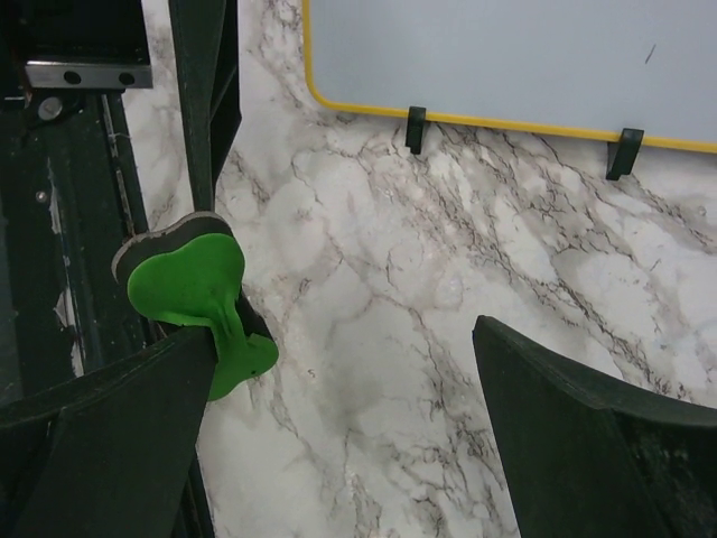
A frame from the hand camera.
(1) Say whether the eraser at (191,280) is located less than 8 cm from the camera that shot this.
Solution: nope
(2) Checking: how far is the spot at (182,433) from my camera right now? Report lengths in centimeters.
Solution: approximately 12.0 cm
(3) Which sits in front relative to the camera, the spot at (540,380) or the spot at (325,484)?
Solution: the spot at (540,380)
